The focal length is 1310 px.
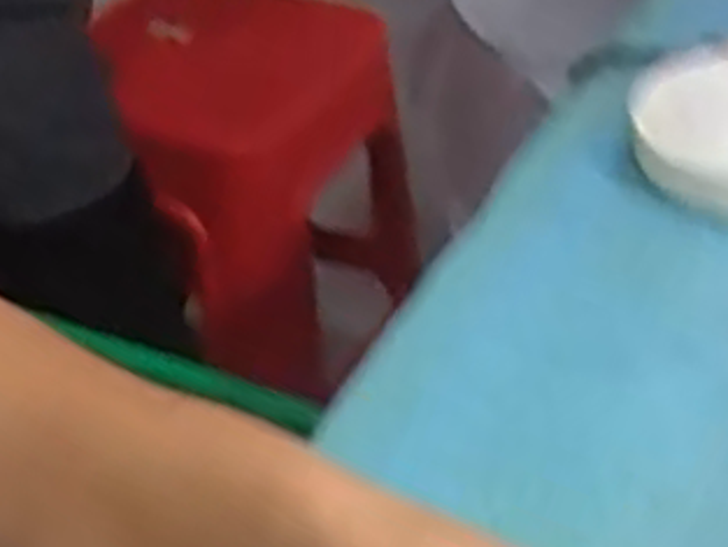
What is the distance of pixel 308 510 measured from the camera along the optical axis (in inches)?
11.75

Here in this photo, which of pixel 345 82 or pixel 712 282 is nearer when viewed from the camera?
pixel 712 282

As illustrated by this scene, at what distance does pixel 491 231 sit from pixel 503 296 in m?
0.042

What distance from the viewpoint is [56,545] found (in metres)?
0.337

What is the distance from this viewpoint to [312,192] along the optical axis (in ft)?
4.946

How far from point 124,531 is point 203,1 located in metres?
1.310

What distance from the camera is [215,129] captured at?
5.192 feet

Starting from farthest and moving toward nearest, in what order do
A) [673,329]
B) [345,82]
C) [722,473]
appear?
[345,82]
[673,329]
[722,473]

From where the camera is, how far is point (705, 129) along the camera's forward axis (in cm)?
60.2

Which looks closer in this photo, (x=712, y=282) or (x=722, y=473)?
(x=722, y=473)

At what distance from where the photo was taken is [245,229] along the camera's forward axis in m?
1.562

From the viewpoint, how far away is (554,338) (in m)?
0.526

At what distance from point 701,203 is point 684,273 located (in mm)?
47

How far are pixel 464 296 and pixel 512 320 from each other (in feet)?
0.079

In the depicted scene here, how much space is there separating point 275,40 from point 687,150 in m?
0.961

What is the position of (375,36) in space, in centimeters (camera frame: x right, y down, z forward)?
(1.1, -24.8, 138.8)

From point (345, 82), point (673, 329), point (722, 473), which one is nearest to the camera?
point (722, 473)

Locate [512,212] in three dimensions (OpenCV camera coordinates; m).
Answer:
(0.064, -0.026, 0.584)

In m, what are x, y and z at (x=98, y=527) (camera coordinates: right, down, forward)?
(-0.068, 0.065, 0.330)

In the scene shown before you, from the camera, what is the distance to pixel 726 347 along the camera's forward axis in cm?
51.5

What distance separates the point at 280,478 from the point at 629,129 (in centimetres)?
34.8

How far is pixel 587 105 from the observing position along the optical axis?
63.8 centimetres
